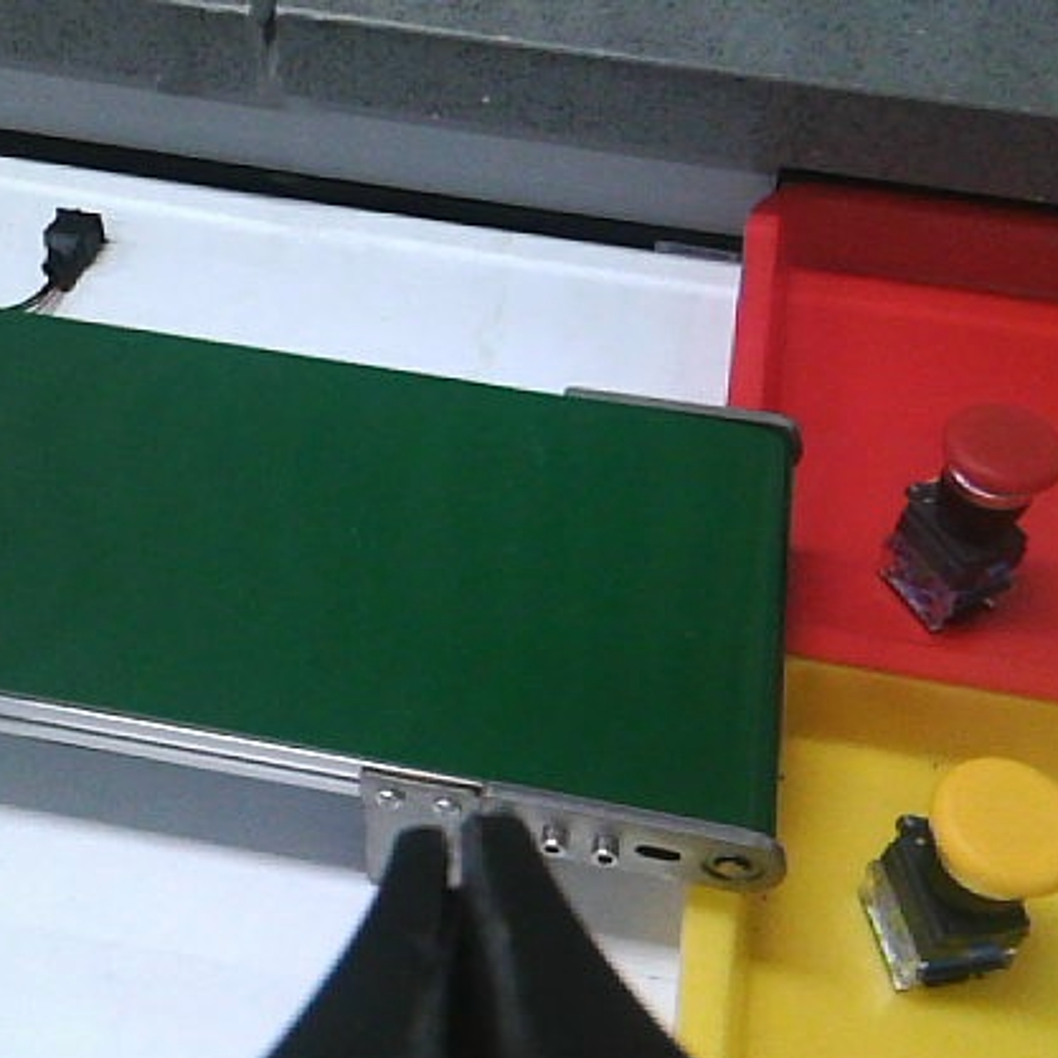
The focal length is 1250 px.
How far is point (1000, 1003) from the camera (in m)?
0.36
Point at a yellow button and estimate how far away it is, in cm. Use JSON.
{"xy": [1011, 838], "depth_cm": 31.6}
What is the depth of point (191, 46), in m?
0.53
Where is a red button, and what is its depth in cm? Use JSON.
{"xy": [1005, 450], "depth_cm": 39.3}
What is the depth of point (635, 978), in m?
0.37
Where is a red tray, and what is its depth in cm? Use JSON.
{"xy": [894, 310], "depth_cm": 54.8}
